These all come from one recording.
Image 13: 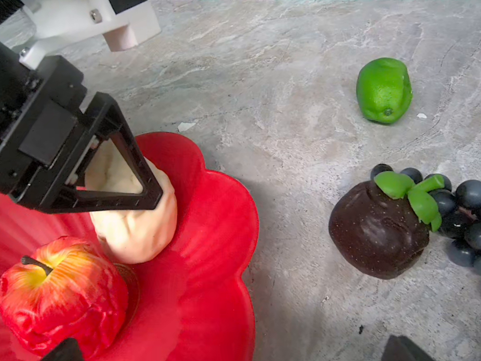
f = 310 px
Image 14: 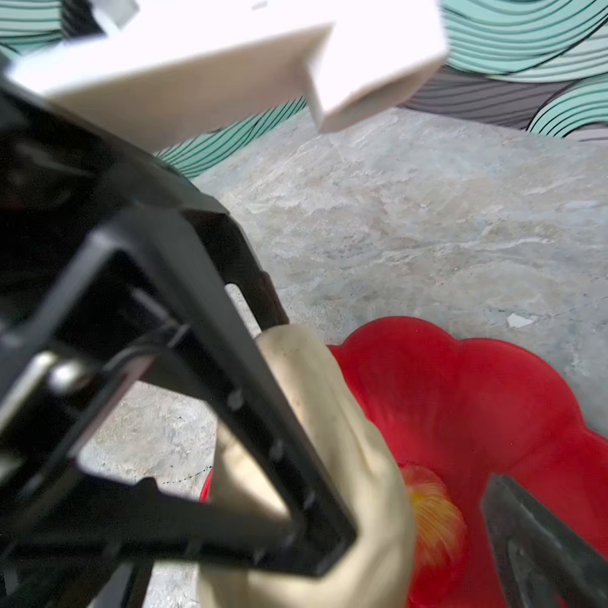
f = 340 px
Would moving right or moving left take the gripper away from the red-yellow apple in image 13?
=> right
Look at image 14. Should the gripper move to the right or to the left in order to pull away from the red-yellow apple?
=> left
